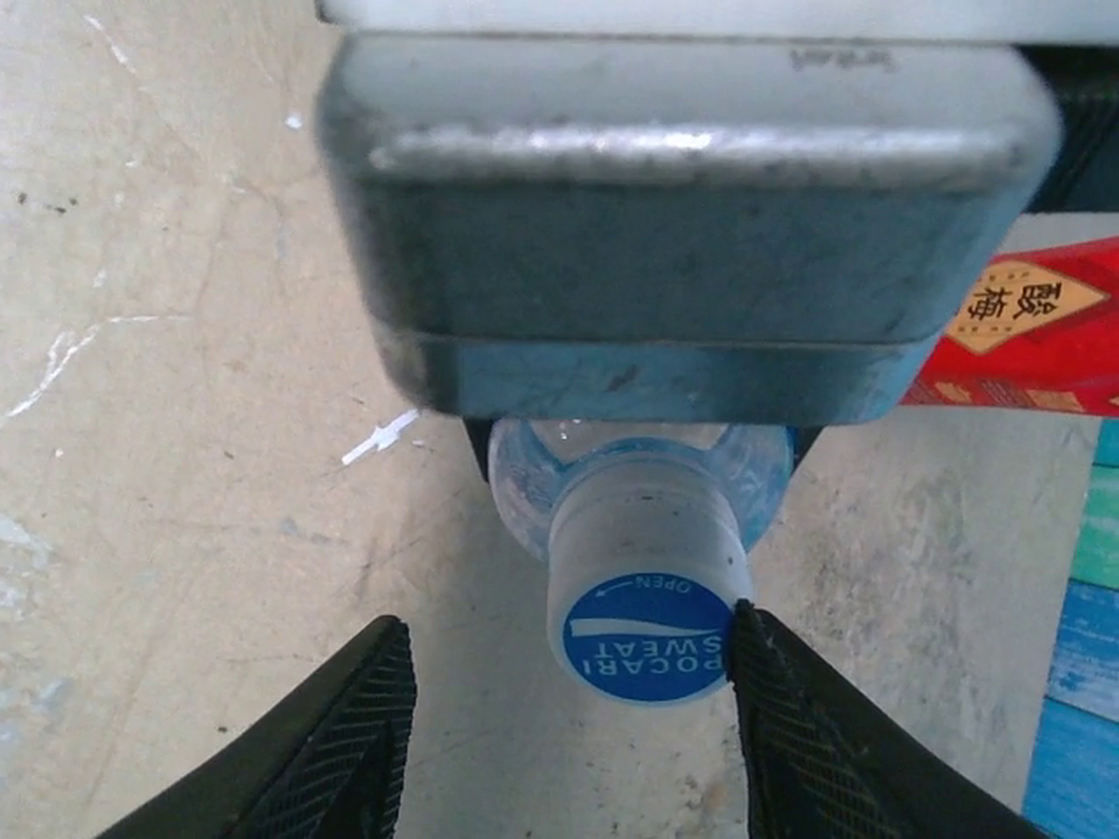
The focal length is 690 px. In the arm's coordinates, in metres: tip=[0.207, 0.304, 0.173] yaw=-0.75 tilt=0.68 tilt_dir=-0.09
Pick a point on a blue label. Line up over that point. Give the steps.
Blue label: at (642, 633)
Going straight down, the gripper lands at: (312, 478)
Offset right in the image ~ 0.016 m
Offset up in the image ~ -0.003 m
Image right, in the arm's axes = (cos(yaw), sin(yaw)) = (cos(-0.75), sin(-0.75)) = (0.732, -0.682)
Image up, in the arm's axes = (-sin(yaw), cos(yaw)) = (0.682, 0.732)
Move = offset right * image right + offset up * image up = 0.016 * (0.732, -0.682) + (-0.003) * (0.682, 0.732) = (0.010, -0.013) m
New position = tip + move = (0.207, 0.304) + (0.010, -0.013) = (0.217, 0.291) m
Distance to move = sqrt(0.010**2 + (-0.013)**2) = 0.016 m
Lined up to begin with (within 0.02 m)? 0.016 < 0.02, so yes
